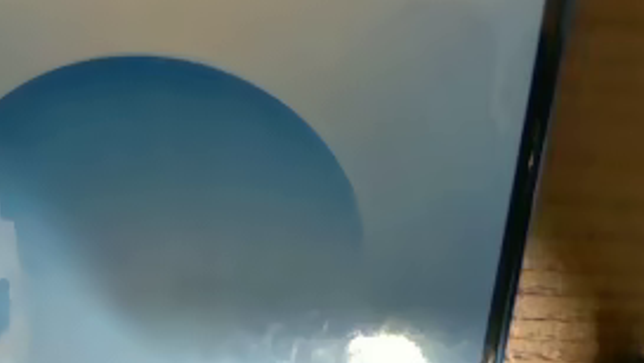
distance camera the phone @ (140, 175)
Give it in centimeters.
7.6
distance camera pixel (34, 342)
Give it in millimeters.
84
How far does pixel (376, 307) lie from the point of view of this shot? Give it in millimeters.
86
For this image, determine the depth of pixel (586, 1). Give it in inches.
3.1
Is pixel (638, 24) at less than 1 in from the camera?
no
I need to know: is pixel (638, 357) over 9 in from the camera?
no
